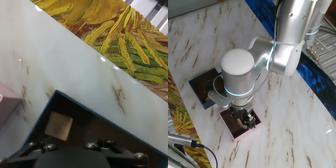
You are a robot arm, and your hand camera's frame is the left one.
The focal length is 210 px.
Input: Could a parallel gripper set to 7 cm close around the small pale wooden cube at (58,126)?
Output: yes
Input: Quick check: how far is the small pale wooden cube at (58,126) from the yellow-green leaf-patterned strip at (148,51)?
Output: 16.9 cm
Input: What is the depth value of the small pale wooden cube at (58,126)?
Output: 28.4 cm
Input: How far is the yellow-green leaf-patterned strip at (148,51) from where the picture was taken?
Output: 31.2 cm
